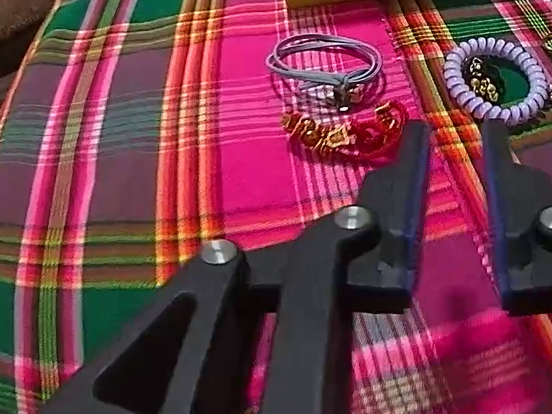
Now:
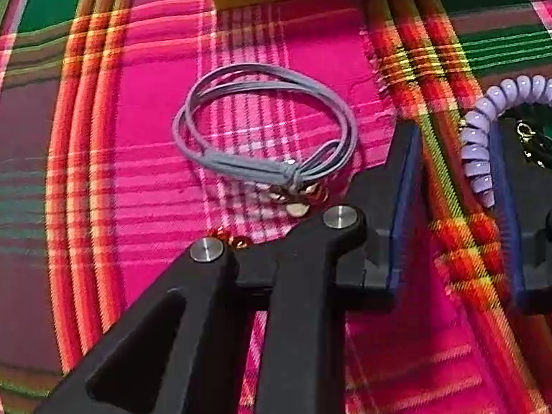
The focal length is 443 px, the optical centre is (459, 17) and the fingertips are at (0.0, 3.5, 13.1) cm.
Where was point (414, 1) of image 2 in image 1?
[416, 3]
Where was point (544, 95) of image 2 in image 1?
[497, 47]
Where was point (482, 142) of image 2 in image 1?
[457, 69]
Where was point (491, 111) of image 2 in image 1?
[462, 53]
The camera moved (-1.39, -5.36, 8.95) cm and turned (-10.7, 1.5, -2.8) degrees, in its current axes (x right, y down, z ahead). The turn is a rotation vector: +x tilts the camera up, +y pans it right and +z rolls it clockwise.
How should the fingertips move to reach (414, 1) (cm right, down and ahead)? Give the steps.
In image 1: (416, 3)
Lens distortion: small
Corrected for the turn = (416, 3) rotated by (10.7, -1.5, 2.8) degrees = (406, -84)
Shift in y = -84 - 1 = -85 px
Pixels from centre = -84 - 17 = -101 px
Depth = (focal length * move down - pixels from centre * move ahead) / shift = (443 * (-5.36) - (-101) * 8.95) / (-85) = (-2374.48 - (-903.95)) / (-85) = -1470.53 / (-85) = 17.3 cm
Right of the camera = (x - centre x) * depth / focal length = (414 - 459) * 17.3 / 443 = -1.8 cm
Down from the camera = (y - centre y) * depth / focal length = (1 - 17) * 17.3 / 443 = -0.6 cm
From the fingertips = (right, down, depth) - fingertips = (-1.8, -0.6, 17.3) - (0.0, 3.5, 13.1) = (-1.8, -4.1, 4.2) cm
Between the fingers? no
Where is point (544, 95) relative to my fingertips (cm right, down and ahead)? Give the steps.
In image 1: (497, 47)
Lens distortion: small
Corrected for the turn = (497, 47) rotated by (10.7, -1.5, 2.8) degrees = (486, -34)
Shift in y = -34 - 95 = -129 px
Pixels from centre = -34 - 17 = -51 px
Depth = (focal length * move down - pixels from centre * move ahead) / shift = (443 * (-5.36) - (-51) * 8.95) / (-129) = (-2374.48 - (-456.45)) / (-129) = -1918.03 / (-129) = 14.9 cm
Right of the camera = (x - centre x) * depth / focal length = (544 - 459) * 14.9 / 443 = 2.9 cm
Down from the camera = (y - centre y) * depth / focal length = (95 - 17) * 14.9 / 443 = 2.6 cm
From the fingertips = (right, down, depth) - fingertips = (2.9, 2.6, 14.9) - (0.0, 3.5, 13.1) = (2.9, -0.9, 1.8) cm
Between the fingers? no
